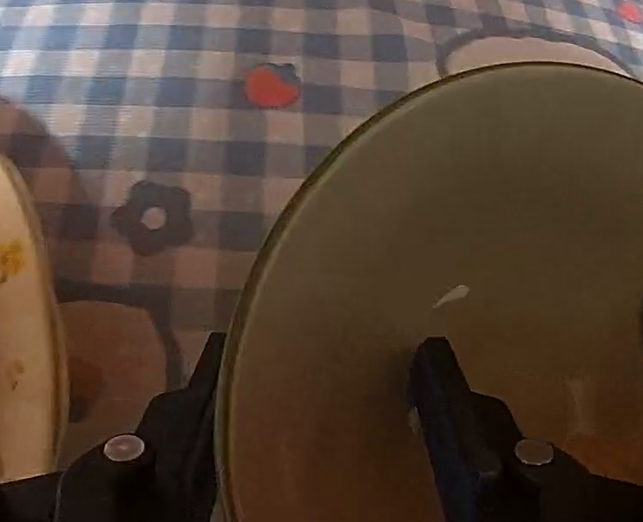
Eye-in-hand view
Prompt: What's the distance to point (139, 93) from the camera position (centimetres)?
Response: 19.6 centimetres

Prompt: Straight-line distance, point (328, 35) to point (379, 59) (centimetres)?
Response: 2.5 centimetres

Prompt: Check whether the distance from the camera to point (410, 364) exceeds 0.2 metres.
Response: Nope

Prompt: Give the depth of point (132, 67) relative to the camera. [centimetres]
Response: 20.0 centimetres

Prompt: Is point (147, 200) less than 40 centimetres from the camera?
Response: Yep

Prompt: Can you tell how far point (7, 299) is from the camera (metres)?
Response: 0.123 metres

